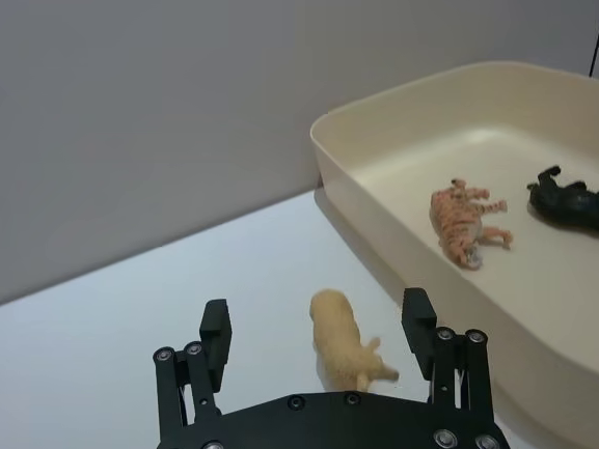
Point x=507, y=320 or point x=301, y=288: which one is nearer the camera? Return JSON.
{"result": "point x=507, y=320"}
Along the camera's viewing axis, how much farther is point x=108, y=244 than point x=397, y=424, in mm? Return JSON.
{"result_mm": 262}
What's the depth to point x=177, y=128, in mm? Return JSON.
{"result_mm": 347}
Compute the depth of point x=185, y=225 in camera coordinates. In mm, please. Return JSON.
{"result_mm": 397}
From the camera, how far is point x=392, y=43, in mm? Return JSON.
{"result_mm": 389}
